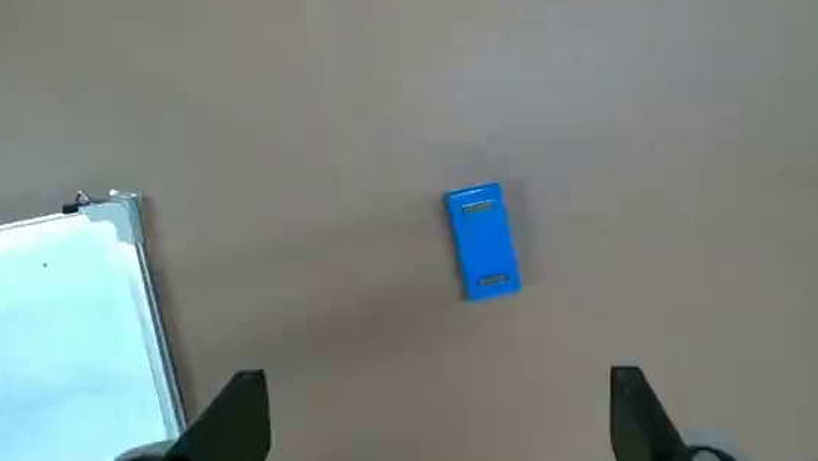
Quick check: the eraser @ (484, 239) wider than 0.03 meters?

Yes.

